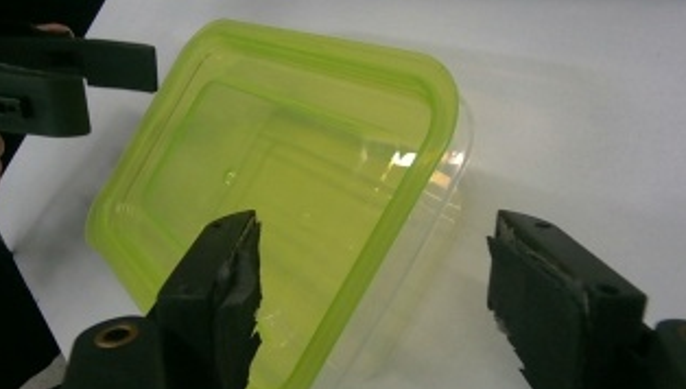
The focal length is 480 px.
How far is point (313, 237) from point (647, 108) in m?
0.123

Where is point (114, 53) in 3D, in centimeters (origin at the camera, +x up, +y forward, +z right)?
(7.2, 24.6, -11.8)

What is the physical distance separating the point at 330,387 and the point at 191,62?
0.148 meters

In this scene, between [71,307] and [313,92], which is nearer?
[313,92]

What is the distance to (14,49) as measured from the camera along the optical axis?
0.759 ft

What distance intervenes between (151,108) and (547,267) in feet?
0.609

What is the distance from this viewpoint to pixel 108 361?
6.1cm

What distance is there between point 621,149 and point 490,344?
0.227 feet

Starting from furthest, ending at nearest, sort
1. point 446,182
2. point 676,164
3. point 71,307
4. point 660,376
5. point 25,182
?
1. point 25,182
2. point 71,307
3. point 446,182
4. point 676,164
5. point 660,376

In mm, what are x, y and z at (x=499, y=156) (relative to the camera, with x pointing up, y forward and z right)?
(13, 163, 53)

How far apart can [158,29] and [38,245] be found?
18.4 centimetres

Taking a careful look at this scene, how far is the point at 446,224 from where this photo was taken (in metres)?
0.165

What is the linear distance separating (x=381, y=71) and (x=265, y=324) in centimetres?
11.2

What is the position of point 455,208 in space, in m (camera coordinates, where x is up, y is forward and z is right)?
(-0.005, 0.165, 0.039)

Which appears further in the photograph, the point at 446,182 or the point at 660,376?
the point at 446,182

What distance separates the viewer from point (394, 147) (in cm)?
18.9

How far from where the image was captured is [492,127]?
0.553ft

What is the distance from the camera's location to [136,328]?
68 millimetres

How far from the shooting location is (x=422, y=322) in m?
0.156

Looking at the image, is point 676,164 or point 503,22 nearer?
point 676,164

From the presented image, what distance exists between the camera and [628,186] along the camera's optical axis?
13.6 centimetres

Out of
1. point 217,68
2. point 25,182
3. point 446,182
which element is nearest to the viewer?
point 446,182

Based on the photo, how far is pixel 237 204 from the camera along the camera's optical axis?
230mm
